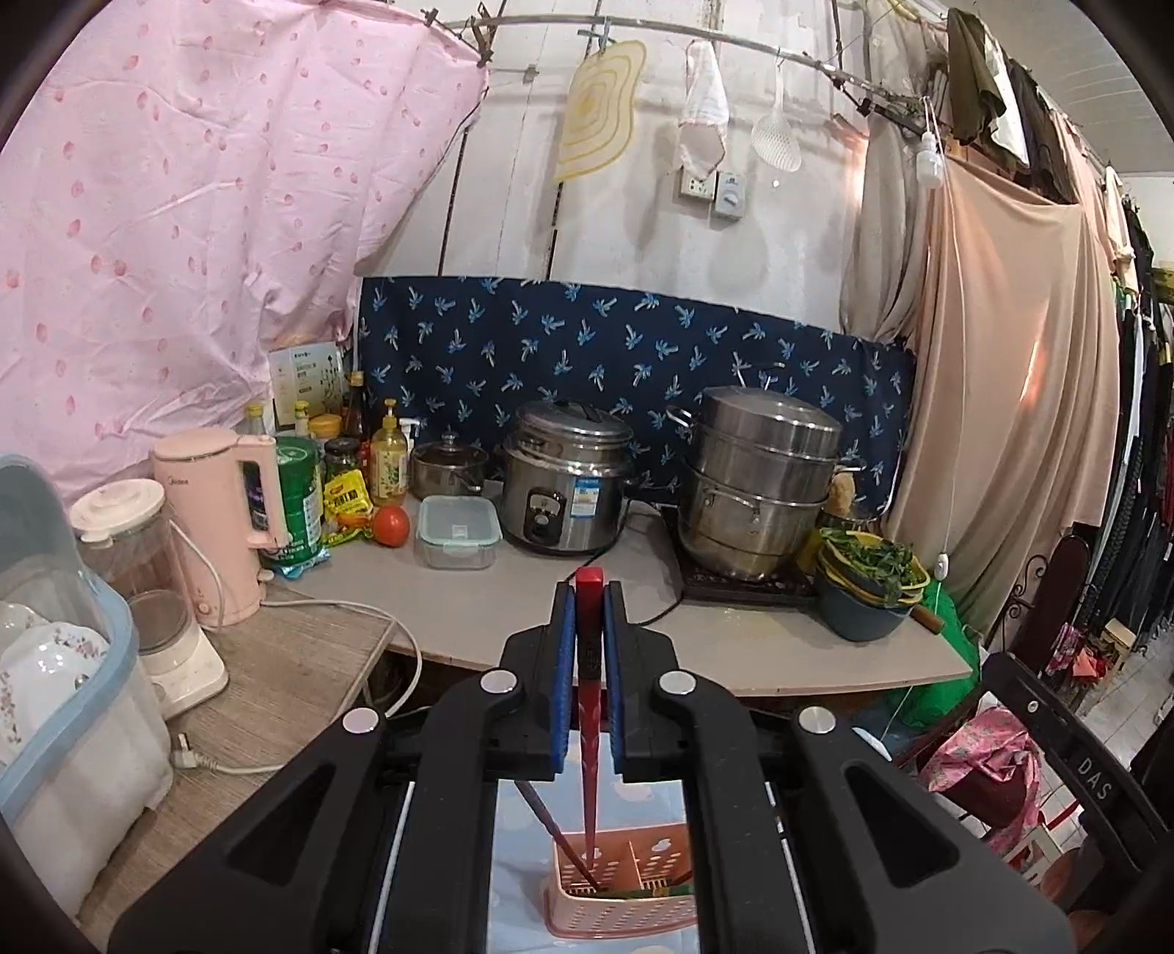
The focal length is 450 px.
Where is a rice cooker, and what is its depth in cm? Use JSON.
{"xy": [566, 485], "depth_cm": 80.3}
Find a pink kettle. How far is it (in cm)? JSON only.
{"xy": [221, 514], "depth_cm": 42.5}
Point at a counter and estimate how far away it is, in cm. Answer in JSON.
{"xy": [470, 610], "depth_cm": 66.6}
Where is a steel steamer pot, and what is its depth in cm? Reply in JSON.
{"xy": [756, 485], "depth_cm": 71.8}
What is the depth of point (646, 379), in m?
1.029
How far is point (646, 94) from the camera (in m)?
0.879
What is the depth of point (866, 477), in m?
0.983
